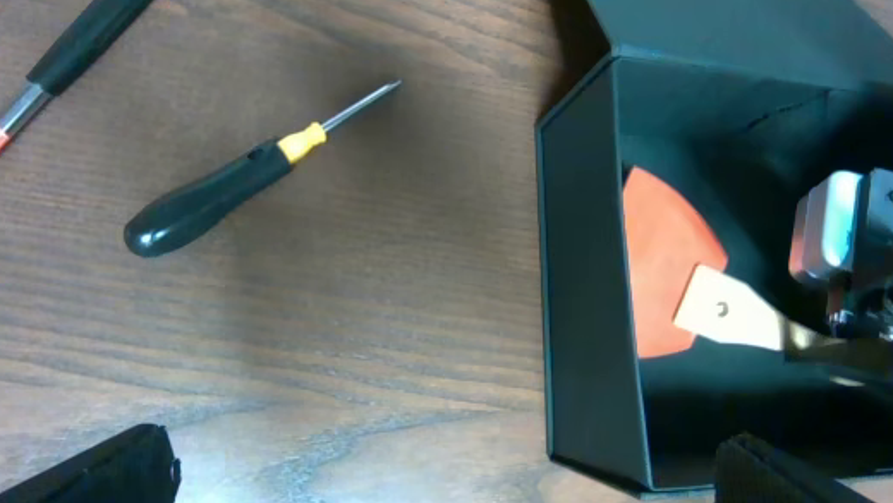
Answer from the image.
Input: What's the forward offset of the screwdriver at pixel (191, 210) from the fingertips along the tool axis? I need it in centimetres.
Output: 15.7 cm
Input: Relative to where the hand is now, is the screwdriver at pixel (191, 210) left or right?
Output: Left
